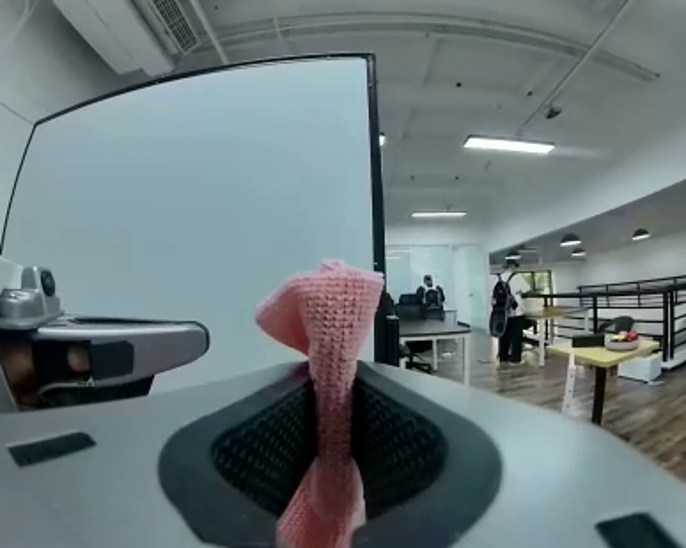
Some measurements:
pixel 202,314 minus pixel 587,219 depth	-2.75 m
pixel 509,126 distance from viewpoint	3.32 m
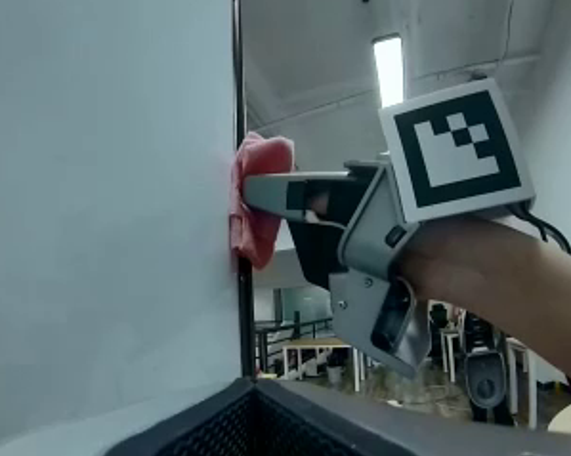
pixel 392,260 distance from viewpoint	0.15 m
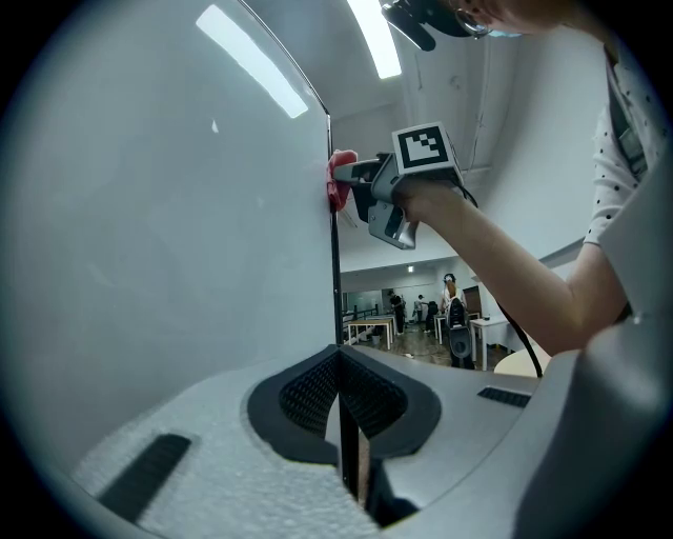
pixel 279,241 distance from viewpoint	0.14 m
